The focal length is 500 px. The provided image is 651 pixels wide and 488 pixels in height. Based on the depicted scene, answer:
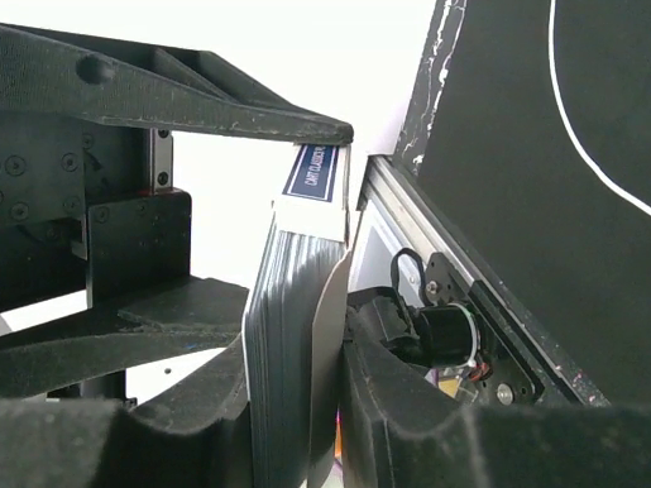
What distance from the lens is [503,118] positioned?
45.1cm

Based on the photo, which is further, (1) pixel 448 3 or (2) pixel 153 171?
(1) pixel 448 3

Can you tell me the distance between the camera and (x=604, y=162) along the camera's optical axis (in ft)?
1.156

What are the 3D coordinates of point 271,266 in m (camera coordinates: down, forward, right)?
(0.004, 0.094, -0.010)

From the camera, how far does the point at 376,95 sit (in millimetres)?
658

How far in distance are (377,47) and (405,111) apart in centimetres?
8.6

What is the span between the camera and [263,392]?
0.087 meters

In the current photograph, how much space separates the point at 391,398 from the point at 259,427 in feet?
0.075

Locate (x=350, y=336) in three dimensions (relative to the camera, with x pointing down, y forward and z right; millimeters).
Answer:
(21, 114, 6)

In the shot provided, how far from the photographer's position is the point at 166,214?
0.164 meters

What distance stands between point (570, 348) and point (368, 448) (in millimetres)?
374

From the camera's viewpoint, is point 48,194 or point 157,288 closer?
point 48,194

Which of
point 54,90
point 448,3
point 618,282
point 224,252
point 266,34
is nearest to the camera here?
point 54,90

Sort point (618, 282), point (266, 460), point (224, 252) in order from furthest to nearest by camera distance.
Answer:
point (224, 252) > point (618, 282) > point (266, 460)

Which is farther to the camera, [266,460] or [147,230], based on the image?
[147,230]

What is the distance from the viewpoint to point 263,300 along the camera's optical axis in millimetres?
88

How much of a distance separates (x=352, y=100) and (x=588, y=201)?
36.4 cm

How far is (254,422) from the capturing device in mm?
81

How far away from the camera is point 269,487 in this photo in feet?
0.293

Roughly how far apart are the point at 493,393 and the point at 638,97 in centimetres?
28.6

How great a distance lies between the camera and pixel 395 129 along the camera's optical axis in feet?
2.165

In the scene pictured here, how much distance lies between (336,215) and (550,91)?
36.1 cm

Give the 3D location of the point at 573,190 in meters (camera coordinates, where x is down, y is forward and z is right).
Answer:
(-0.041, 0.380, 0.188)
